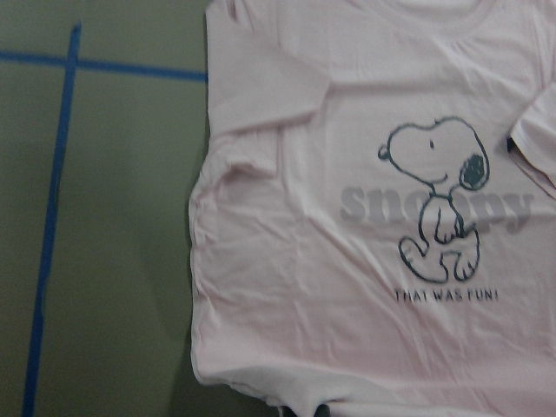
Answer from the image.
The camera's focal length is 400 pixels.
- From the camera's point of view, is point (129, 307) more than 18cm away?
- Yes
- What's the depth of point (269, 288) in this frame (centimeters)? Tell me briefly.
- Maybe 38.8cm.
- is the camera less than 20cm away from point (260, 354)
- No
